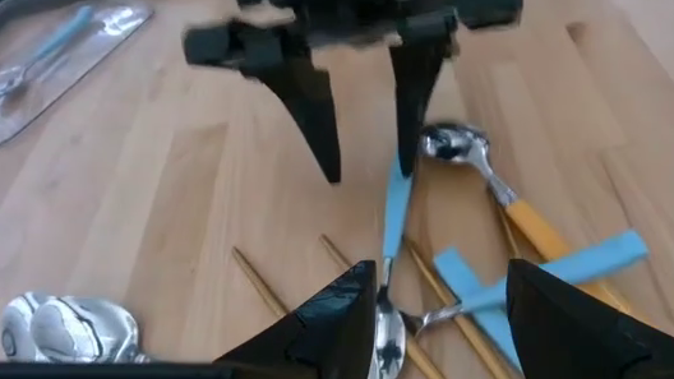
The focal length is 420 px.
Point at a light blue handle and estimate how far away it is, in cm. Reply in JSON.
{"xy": [70, 28], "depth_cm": 46.5}
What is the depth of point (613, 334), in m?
0.066
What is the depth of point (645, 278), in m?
0.206
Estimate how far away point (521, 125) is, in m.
0.279
